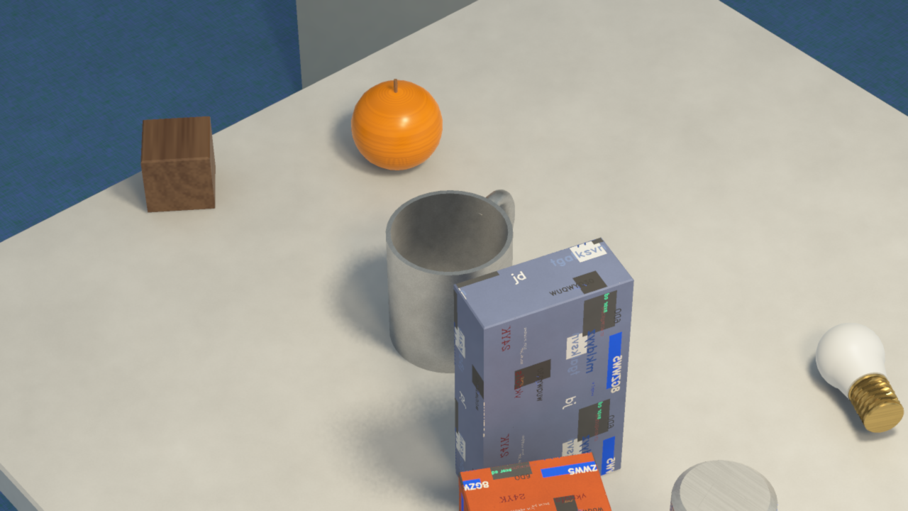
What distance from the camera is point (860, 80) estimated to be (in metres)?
2.955

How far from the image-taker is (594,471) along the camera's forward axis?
1129mm

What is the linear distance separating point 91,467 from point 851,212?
53.2 cm

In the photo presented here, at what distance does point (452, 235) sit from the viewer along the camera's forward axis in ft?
4.280

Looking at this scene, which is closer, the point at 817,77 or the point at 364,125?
the point at 364,125

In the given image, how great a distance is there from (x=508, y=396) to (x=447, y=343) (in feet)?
0.445

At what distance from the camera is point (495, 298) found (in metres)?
1.108

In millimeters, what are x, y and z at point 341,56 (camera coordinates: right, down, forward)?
(-149, -264, 2750)

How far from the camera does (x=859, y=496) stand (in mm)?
1206

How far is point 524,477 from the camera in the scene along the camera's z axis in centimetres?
112.6

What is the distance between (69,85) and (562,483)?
6.463 feet

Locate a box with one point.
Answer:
[543,360]

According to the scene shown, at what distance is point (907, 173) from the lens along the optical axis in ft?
4.657

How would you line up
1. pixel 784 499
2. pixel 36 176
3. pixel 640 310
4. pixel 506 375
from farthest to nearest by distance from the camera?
pixel 36 176 → pixel 640 310 → pixel 784 499 → pixel 506 375

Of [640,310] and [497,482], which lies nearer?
[497,482]

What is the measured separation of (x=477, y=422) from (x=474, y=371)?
0.125ft

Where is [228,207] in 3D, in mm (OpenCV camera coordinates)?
(-152, -32, 1399)

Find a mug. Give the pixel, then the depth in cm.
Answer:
(442, 246), 131.0 cm

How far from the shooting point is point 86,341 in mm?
1305
